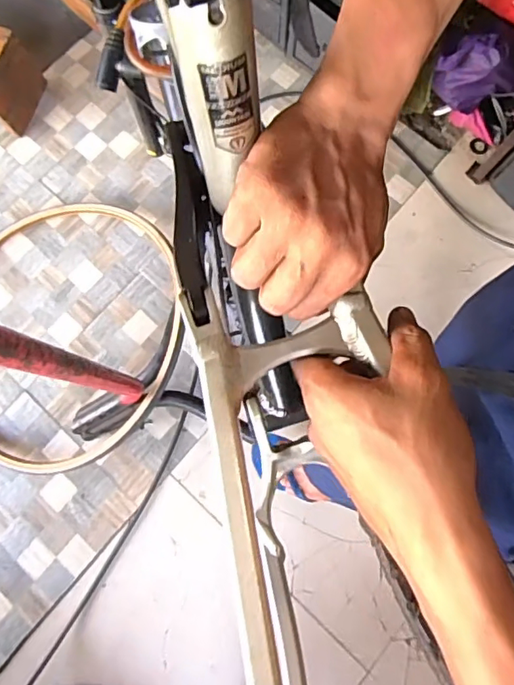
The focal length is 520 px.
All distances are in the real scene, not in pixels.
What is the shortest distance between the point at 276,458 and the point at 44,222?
112.5 centimetres

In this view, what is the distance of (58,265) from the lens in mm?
1351

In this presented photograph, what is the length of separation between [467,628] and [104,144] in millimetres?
1434

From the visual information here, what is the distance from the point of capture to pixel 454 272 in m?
1.320

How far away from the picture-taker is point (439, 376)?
0.893ft

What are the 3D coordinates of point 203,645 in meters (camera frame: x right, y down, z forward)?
(-0.115, 0.648, 1.278)

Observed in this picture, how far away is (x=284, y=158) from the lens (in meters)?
0.256

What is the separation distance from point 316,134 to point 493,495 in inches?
15.77

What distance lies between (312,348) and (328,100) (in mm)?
141

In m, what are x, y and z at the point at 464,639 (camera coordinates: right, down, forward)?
(0.087, 0.120, 0.240)

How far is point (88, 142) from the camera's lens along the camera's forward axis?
1390mm

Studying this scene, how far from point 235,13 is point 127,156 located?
128.9 centimetres

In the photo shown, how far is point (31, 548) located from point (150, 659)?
0.355m

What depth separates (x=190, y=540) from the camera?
4.328 feet

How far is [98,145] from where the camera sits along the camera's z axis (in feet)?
4.560

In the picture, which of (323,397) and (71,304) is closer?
(323,397)

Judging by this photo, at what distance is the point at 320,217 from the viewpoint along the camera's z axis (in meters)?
0.257

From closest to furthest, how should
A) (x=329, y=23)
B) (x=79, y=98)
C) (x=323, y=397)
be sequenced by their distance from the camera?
(x=323, y=397) → (x=329, y=23) → (x=79, y=98)

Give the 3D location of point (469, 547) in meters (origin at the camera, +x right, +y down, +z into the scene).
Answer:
(0.091, 0.085, 0.239)

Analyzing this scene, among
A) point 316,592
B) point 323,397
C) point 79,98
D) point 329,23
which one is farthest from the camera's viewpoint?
point 79,98

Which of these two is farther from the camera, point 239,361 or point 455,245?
point 455,245

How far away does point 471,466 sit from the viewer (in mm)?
257

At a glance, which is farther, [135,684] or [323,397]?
[135,684]
